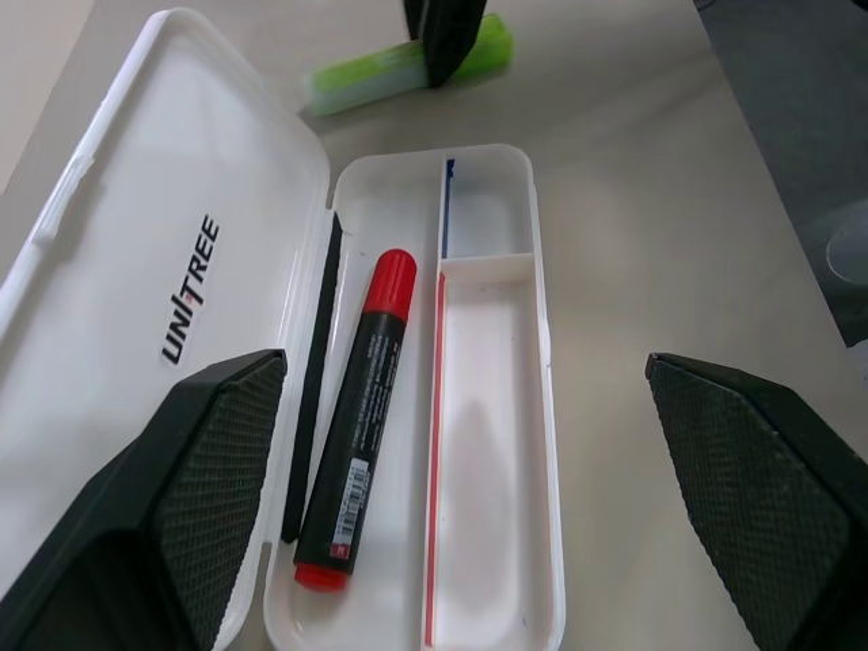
gripper opening for the red marker:
17 mm
nearer item, the white lid vs the green highlighter:
the white lid
the red marker long side:
119 mm
